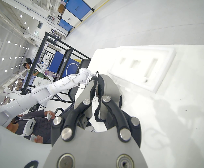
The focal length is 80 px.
Tell me the distance from the camera to the spot at 113,39. (in centimetres) A rough figure will do. Answer in JSON. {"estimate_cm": 160}
Camera distance of the white foam tray near 154,81, in centimetres? A rough figure will do. Answer in JSON. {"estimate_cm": 33}
closer one? the spot at 22,8 / the spot at 59,30
Answer in JSON. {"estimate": "spot at 22,8"}
quick q: the spot at 174,6 under 200 cm from the cam? Answer in JSON. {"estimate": true}
10 cm: is the spot at 176,125 farther than that from the camera? Answer in JSON. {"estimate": true}
For this image, determine the depth of the spot at 47,87. (in centimetres) A rough figure will do. Answer in JSON. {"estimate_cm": 49}
